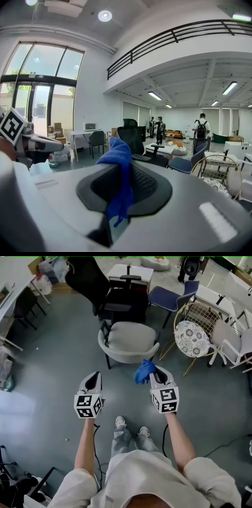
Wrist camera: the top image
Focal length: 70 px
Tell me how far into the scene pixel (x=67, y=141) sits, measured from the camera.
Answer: About 260.1 centimeters from the camera.
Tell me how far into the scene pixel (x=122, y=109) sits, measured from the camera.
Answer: About 398.9 centimeters from the camera.
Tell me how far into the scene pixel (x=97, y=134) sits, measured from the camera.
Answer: About 180.3 centimeters from the camera.
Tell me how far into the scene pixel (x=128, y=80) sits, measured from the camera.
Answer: About 205.7 centimeters from the camera.
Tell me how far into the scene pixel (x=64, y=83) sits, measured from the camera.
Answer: About 221.8 centimeters from the camera.
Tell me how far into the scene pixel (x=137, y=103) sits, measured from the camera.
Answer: About 473.1 centimeters from the camera.
